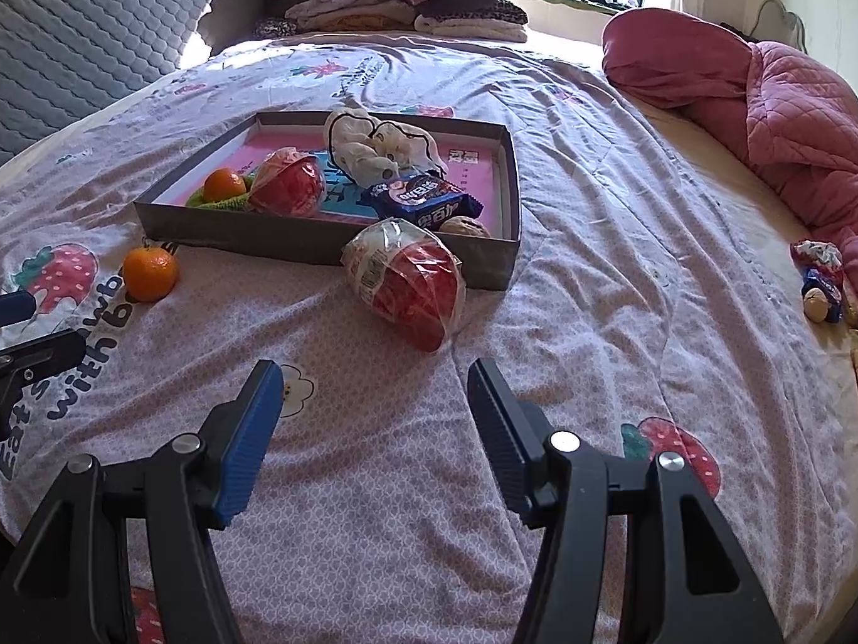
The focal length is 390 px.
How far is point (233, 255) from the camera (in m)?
0.270
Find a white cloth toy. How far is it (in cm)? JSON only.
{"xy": [376, 140], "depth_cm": 31.9}
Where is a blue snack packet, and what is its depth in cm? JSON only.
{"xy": [423, 199], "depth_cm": 26.1}
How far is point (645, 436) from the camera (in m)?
0.146
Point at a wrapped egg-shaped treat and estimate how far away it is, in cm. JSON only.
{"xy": [402, 282], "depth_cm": 18.3}
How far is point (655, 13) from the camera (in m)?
0.549
